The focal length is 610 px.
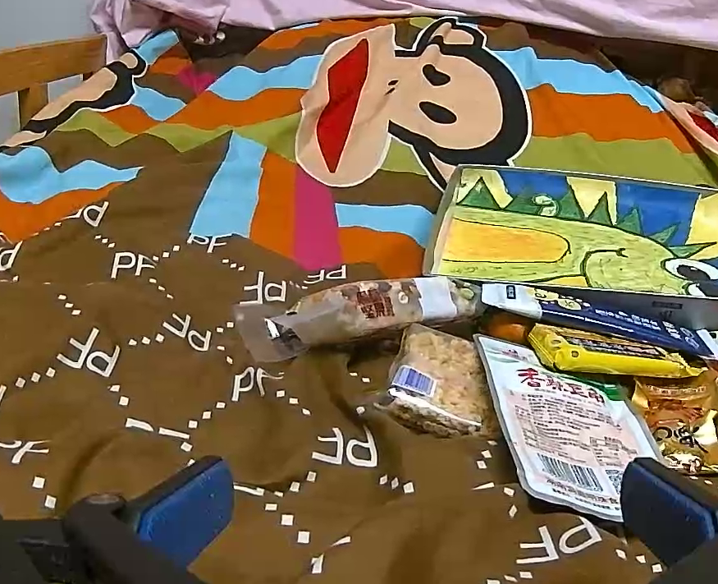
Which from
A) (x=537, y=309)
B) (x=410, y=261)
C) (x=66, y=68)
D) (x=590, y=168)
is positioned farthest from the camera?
(x=66, y=68)

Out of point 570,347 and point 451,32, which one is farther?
point 451,32

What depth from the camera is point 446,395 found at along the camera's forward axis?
1.001 feet

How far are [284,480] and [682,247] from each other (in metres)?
0.459

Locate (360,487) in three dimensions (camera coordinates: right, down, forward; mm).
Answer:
(0, 84, 254)

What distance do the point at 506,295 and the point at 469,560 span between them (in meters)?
0.233

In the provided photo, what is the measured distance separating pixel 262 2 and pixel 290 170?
0.469 meters

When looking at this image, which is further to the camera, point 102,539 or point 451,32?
point 451,32

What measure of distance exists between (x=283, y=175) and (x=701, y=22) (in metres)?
0.653

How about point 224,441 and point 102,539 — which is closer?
point 102,539

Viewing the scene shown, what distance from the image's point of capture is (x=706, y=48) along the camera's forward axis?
2.480ft

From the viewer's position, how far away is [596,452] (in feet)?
0.901

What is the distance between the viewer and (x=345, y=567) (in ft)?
0.617

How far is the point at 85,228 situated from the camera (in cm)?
40.1

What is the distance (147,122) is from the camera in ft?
2.222

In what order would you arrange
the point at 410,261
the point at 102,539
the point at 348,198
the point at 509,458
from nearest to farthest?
the point at 102,539
the point at 509,458
the point at 410,261
the point at 348,198

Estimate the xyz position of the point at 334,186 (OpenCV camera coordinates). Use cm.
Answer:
(-2.6, -10.6, 61.0)

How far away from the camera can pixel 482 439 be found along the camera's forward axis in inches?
11.25

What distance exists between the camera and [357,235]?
528 millimetres

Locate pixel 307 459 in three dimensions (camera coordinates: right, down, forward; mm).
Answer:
(-24, 74, 262)

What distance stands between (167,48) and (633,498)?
3.069ft

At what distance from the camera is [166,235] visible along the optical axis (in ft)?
1.411

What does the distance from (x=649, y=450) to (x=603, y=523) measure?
0.280 feet
